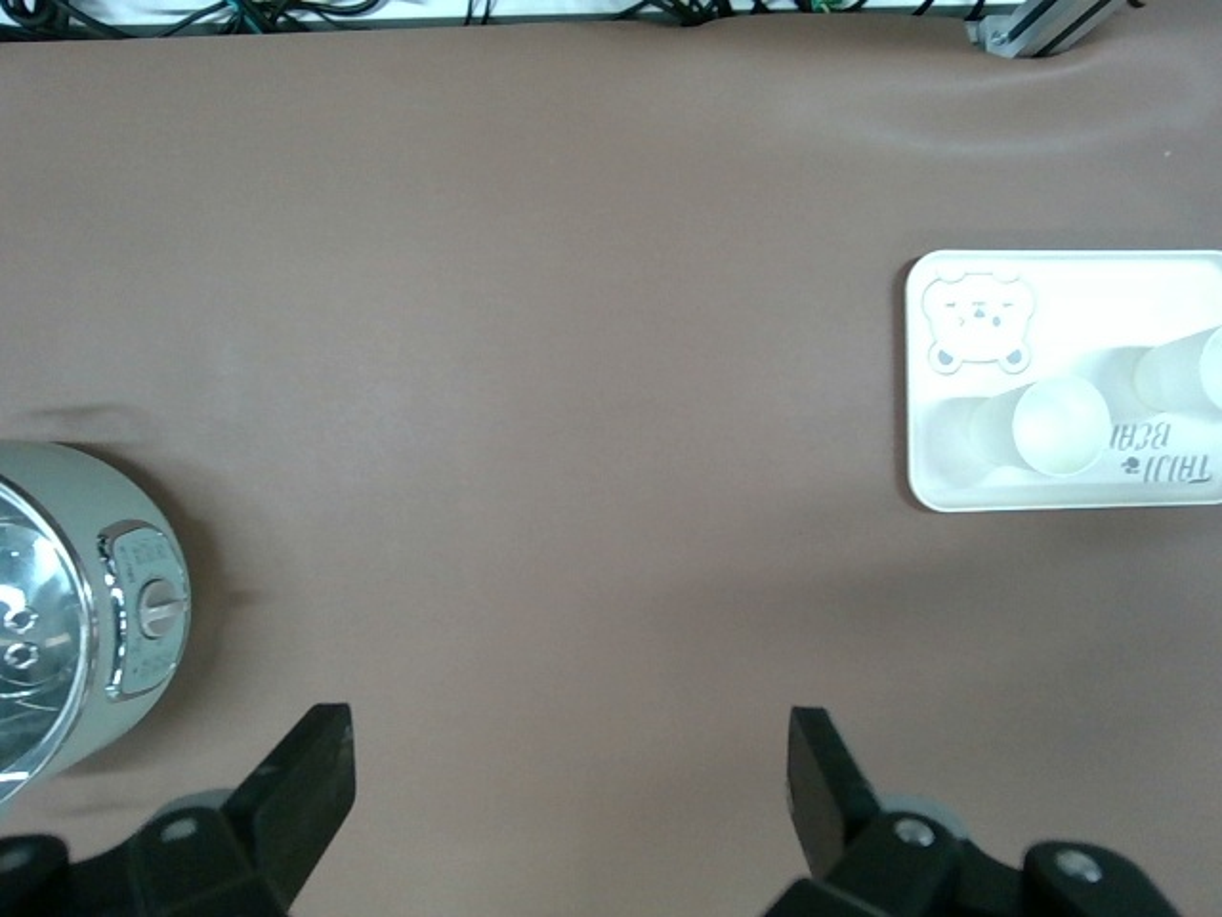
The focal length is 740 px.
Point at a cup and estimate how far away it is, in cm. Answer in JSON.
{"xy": [1051, 428], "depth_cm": 55.4}
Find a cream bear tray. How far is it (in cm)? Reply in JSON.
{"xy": [1062, 339], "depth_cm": 64.1}
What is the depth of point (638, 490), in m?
0.62
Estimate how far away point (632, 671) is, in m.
0.62
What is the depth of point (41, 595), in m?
0.51
